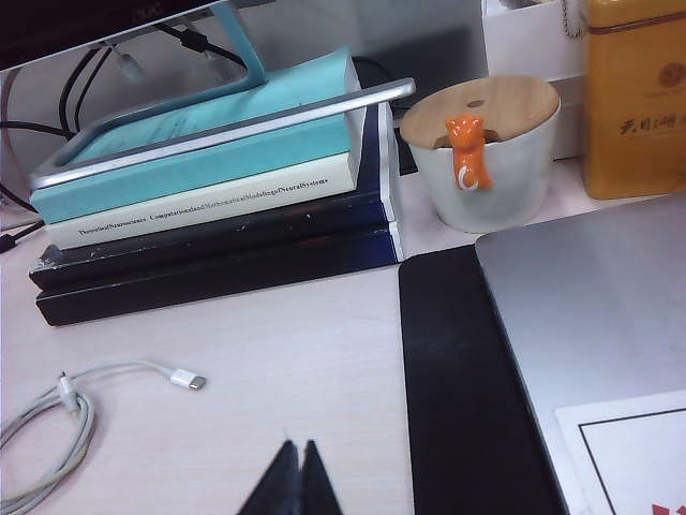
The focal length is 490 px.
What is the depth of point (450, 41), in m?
0.53
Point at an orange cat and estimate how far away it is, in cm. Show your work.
Location: (478, 148)
Endpoints: (463, 114), (475, 188)
Size in pixels = sqrt((475 - 463)^2 + (188 - 114)^2) = 75 px
Actual size ≈ 4.5 cm
Distance = focal length * actual size / size in pixels = 490 * 4.5 / 75 = 29.4 cm
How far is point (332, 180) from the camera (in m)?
0.35
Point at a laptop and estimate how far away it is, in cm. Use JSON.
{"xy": [599, 312], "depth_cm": 23.5}
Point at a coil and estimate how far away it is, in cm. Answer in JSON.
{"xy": [48, 429], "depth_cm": 30.2}
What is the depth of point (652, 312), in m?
0.23
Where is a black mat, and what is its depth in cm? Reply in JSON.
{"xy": [461, 396], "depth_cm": 24.0}
